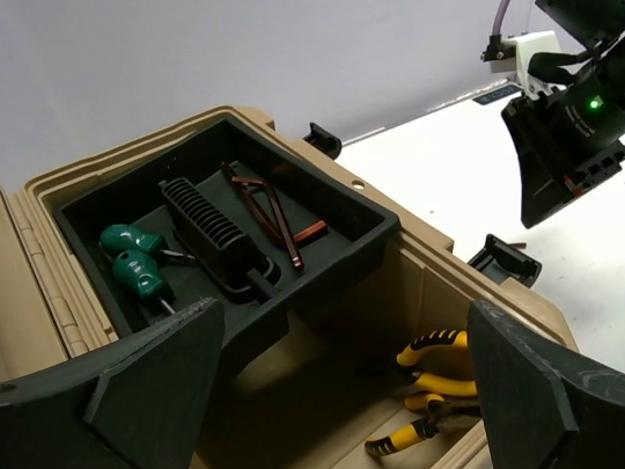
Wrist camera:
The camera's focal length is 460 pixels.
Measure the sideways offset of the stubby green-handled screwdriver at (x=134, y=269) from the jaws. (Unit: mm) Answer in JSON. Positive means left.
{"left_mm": 182}

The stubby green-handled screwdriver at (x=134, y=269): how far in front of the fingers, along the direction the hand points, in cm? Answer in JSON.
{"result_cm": 14.8}

